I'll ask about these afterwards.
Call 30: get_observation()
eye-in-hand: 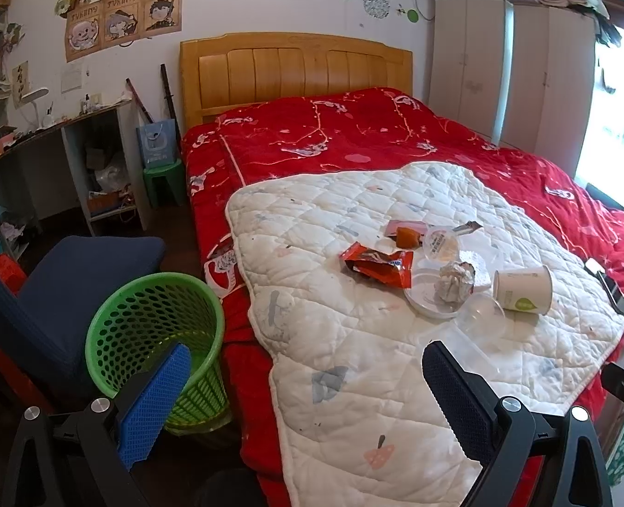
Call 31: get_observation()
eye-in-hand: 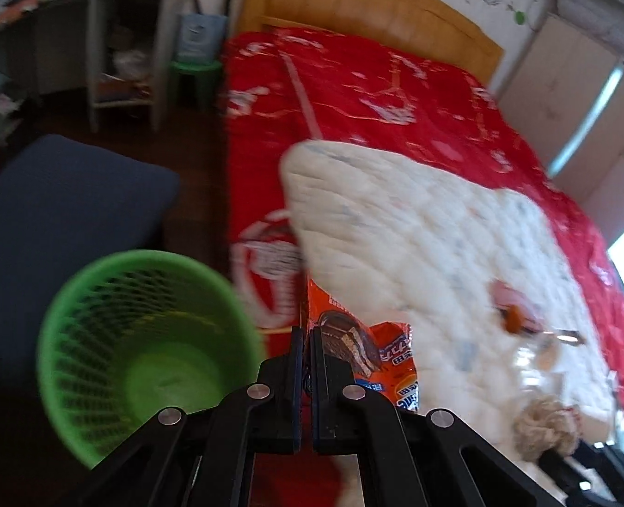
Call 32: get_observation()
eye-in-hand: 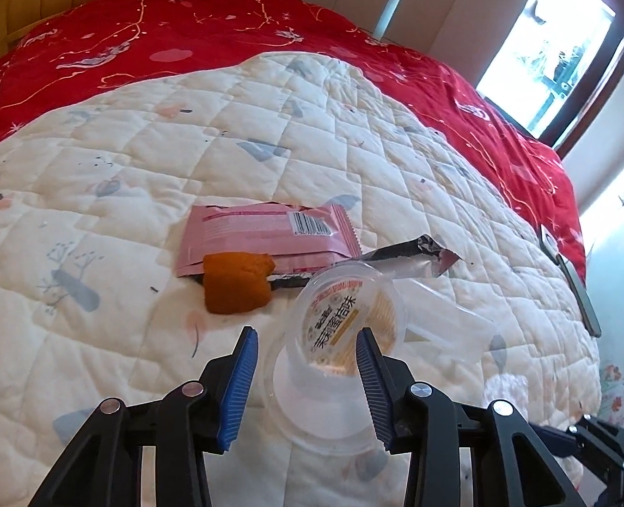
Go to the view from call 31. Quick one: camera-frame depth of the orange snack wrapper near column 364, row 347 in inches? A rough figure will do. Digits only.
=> 6
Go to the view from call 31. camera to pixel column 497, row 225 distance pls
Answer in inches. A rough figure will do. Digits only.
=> 19
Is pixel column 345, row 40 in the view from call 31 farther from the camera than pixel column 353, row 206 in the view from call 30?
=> Yes.
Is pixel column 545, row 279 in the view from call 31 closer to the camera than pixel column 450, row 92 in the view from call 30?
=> Yes.
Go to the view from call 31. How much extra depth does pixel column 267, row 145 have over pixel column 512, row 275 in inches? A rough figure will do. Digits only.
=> 4
